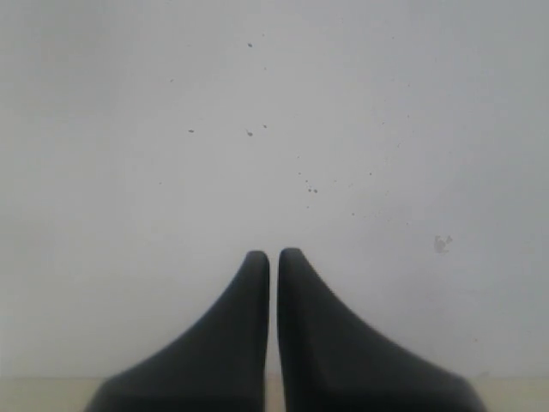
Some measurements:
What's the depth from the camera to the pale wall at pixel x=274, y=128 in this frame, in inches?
25.8 in
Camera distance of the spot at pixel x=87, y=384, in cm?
70.4 cm
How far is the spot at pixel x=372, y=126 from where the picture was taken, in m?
0.654 m
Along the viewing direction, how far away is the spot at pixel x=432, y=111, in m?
0.649 m
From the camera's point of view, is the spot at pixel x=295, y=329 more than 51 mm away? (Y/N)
Y
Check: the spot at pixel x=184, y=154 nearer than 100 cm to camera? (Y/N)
Y
